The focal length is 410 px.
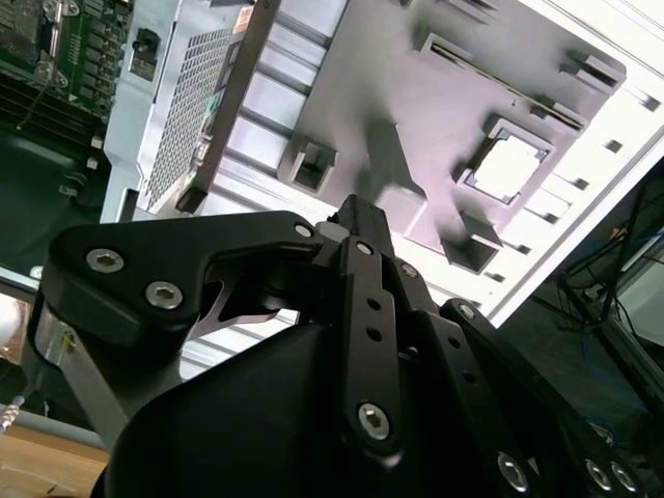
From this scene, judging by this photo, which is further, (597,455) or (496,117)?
(496,117)

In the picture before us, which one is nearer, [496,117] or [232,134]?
[496,117]

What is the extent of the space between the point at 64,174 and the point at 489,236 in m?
0.367

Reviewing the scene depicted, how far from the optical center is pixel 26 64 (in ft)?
1.032

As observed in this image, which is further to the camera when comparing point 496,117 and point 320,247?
point 496,117

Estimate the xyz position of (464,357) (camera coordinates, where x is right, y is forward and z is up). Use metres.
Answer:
(0.030, 0.093, -0.025)

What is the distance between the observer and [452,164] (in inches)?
14.17

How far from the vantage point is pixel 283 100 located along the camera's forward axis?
13.48 inches

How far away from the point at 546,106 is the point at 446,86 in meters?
0.076

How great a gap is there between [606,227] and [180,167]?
1413 mm

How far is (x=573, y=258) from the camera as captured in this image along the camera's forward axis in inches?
52.46

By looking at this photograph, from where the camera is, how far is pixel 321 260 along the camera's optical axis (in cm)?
11.6

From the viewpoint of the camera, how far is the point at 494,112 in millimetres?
335

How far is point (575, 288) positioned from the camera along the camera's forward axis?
4.484ft

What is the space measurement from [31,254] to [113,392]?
23.4 cm

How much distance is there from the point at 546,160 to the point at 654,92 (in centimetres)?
9.7

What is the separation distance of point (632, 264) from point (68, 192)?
1313 millimetres

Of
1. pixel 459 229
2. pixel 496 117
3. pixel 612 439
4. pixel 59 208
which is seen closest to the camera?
pixel 59 208

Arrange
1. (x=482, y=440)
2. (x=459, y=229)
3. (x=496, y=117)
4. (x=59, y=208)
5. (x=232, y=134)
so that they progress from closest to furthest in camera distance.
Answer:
(x=482, y=440), (x=59, y=208), (x=496, y=117), (x=232, y=134), (x=459, y=229)

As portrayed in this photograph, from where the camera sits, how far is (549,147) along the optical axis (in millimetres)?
336

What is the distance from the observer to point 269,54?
32.5 centimetres

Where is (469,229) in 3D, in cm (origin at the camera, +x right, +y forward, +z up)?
(12.1, 35.8, 1.4)

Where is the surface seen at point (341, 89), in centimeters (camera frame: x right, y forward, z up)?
(0.9, 33.2, 12.6)
